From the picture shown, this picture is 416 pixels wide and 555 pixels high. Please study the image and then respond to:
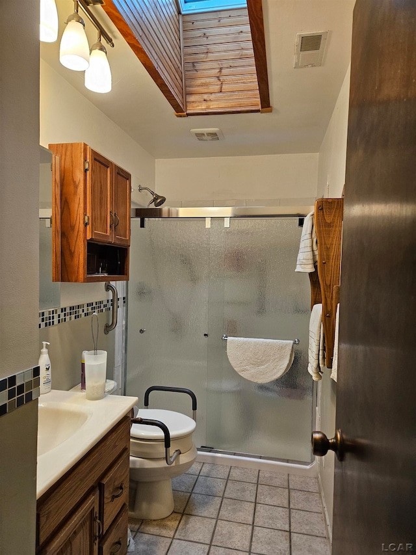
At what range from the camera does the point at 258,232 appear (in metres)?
2.52

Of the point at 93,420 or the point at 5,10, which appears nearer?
the point at 5,10

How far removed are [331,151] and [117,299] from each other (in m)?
1.66

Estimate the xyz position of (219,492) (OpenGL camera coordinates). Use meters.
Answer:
(0.07, -1.36, -2.22)

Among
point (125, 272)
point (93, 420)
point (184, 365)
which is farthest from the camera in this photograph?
point (184, 365)

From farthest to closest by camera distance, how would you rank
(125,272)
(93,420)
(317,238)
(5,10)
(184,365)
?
(184,365) > (125,272) > (317,238) > (93,420) > (5,10)

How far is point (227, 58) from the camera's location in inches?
73.2

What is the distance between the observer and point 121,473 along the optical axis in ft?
4.74

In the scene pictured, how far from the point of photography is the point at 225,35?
5.79 feet

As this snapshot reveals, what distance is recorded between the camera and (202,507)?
2.08m

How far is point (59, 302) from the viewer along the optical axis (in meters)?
1.61

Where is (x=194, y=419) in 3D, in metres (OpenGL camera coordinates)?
(-0.09, -0.94, -2.32)

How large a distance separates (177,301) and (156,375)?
23.7 inches

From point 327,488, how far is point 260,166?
2.38 m

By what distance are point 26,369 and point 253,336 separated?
1.93m

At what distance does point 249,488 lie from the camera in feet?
7.48

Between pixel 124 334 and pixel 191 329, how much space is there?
1.71 ft

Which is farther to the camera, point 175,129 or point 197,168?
point 197,168

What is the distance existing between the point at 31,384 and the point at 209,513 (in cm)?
173

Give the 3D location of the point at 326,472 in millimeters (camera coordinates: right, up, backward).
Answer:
(676, -1112, -2000)

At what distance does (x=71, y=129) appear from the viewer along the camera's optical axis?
1.91 m

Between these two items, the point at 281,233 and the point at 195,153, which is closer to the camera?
the point at 281,233

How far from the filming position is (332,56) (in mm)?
1600
